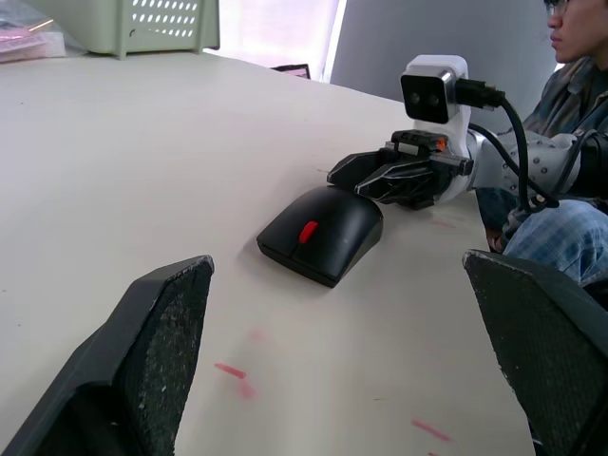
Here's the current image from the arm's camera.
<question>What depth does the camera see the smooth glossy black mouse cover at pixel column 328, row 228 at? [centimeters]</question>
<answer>23.6 centimeters.</answer>
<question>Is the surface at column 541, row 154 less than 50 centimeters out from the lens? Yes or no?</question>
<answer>Yes.</answer>
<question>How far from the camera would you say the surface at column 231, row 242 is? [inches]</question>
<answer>9.3 inches.</answer>
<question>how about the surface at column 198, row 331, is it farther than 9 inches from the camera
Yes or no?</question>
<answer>No.</answer>
